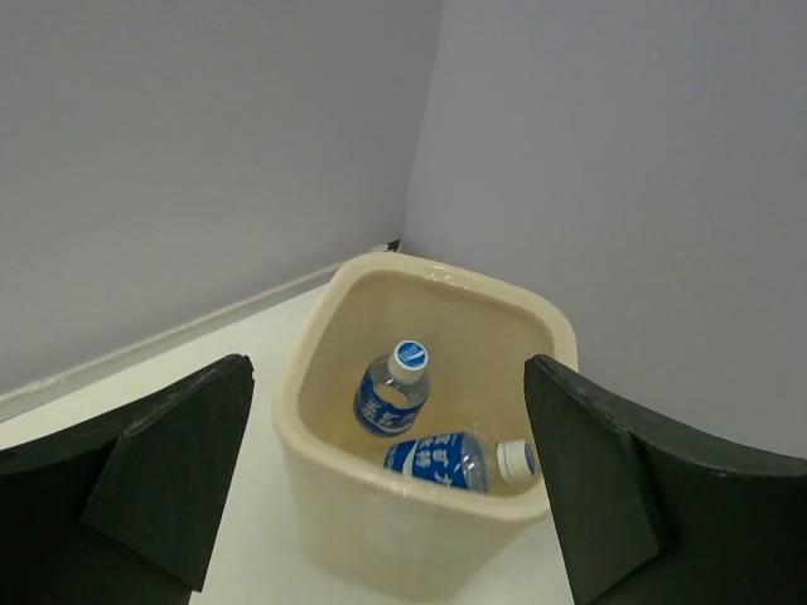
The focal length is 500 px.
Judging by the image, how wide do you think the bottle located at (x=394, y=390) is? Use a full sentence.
Width-wise, the bottle located at (x=394, y=390) comes in at 0.058 metres.
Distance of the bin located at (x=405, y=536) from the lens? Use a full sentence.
The estimated depth of the bin located at (x=405, y=536) from the camera is 0.317 metres.
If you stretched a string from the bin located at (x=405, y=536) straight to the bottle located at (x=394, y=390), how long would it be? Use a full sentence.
distance from the bin located at (x=405, y=536) to the bottle located at (x=394, y=390) is roughly 0.129 metres
